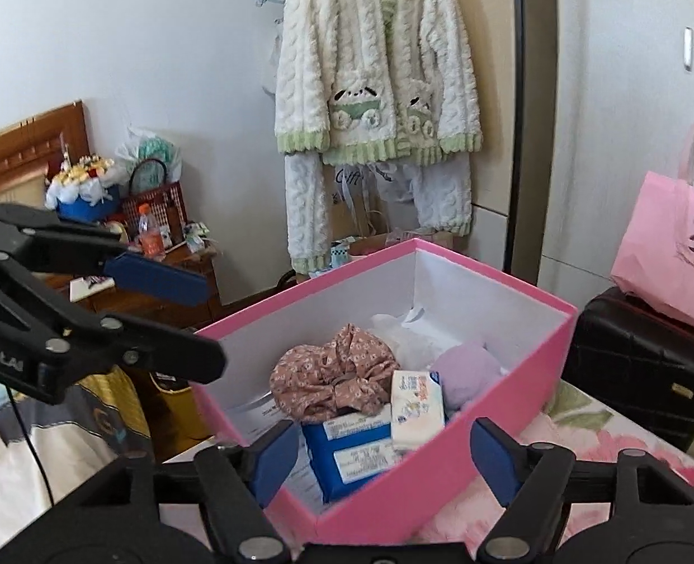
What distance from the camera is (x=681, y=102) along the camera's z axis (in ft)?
1.962

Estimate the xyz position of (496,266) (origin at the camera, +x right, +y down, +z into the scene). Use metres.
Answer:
(0.482, -0.059, 1.297)

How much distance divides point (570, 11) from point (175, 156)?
1.228 m

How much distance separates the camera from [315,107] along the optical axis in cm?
89.9

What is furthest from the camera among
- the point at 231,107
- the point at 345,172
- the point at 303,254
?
the point at 345,172

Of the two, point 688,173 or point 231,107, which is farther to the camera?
point 231,107

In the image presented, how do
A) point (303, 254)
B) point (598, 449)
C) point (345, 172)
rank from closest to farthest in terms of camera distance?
point (598, 449) < point (303, 254) < point (345, 172)

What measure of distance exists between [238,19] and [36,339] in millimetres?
1538

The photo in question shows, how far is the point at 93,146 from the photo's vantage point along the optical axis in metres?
1.181

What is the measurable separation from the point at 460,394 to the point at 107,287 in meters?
1.039

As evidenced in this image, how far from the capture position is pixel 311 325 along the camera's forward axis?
1.339 feet

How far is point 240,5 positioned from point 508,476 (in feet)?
5.286

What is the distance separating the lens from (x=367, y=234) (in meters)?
1.687

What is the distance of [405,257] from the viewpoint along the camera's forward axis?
465 millimetres

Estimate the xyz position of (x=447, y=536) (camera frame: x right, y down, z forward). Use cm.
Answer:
(7.4, 19.0, 26.5)

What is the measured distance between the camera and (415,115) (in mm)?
1030

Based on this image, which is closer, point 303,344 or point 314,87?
point 303,344

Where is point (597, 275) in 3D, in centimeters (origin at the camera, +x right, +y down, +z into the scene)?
(61.8, -3.2, 90.5)

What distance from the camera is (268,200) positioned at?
1.618 m

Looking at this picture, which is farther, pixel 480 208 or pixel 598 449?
pixel 480 208

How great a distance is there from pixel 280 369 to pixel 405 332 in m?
0.134

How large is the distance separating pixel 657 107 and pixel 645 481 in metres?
0.928

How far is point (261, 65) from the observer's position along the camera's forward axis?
1380mm
